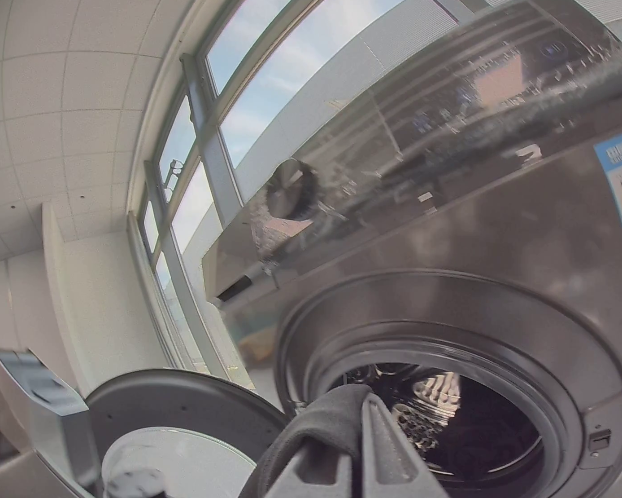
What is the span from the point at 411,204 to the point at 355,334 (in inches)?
5.58

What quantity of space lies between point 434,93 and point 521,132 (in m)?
0.064

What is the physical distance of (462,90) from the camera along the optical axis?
0.117 m

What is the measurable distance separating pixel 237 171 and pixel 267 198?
1.429 m

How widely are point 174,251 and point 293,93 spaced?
7.137ft

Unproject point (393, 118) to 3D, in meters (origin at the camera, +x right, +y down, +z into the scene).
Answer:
(0.058, -0.099, 0.155)

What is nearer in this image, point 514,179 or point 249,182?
point 514,179

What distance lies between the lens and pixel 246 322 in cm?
35.0

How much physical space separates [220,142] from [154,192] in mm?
1735

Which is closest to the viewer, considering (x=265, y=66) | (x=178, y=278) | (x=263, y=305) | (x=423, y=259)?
(x=423, y=259)

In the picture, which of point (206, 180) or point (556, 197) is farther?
point (206, 180)

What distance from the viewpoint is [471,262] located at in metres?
0.136

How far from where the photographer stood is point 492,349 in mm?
136

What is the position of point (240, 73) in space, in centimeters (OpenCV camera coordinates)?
(-47.9, -110.7, 129.4)

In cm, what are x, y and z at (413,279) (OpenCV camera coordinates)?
(8.0, 2.3, 17.0)

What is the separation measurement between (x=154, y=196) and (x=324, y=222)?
3.241 m

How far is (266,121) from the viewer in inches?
50.47

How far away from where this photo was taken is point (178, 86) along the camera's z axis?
1.974 meters

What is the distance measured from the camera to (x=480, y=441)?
0.805ft

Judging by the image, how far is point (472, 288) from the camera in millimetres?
139

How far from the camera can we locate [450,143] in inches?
4.98

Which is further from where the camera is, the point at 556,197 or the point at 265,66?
the point at 265,66

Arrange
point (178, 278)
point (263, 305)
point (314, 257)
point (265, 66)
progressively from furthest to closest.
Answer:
point (178, 278)
point (265, 66)
point (263, 305)
point (314, 257)
